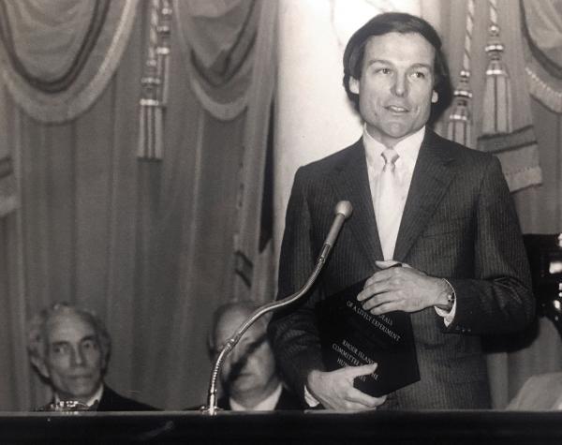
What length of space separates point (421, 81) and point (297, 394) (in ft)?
4.55

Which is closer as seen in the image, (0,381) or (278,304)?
(278,304)

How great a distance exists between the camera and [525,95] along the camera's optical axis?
14.3ft

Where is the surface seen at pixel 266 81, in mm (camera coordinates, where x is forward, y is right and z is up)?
(4414, -63, 612)

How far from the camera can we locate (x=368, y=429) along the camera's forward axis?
2496 mm

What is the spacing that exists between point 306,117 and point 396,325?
3.12 ft

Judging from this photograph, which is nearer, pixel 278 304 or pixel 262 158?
pixel 278 304

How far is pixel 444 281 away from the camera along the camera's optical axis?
4008 millimetres

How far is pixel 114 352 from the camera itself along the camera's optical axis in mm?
4391

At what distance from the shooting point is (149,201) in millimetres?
4480

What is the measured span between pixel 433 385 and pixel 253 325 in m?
0.79

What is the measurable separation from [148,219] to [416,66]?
1.33 meters

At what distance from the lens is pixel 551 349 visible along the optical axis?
4.23 meters

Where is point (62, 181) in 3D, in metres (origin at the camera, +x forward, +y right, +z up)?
(4.48, -0.96, 0.18)

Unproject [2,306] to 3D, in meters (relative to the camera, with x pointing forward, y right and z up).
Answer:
(4.42, -1.21, -0.37)

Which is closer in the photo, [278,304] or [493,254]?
[278,304]

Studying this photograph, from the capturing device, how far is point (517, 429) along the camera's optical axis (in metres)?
2.48

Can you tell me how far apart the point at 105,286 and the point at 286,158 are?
0.96 metres

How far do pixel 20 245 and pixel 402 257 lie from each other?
1.67 meters

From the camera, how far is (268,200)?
4.41m

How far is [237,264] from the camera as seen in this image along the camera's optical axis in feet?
14.4
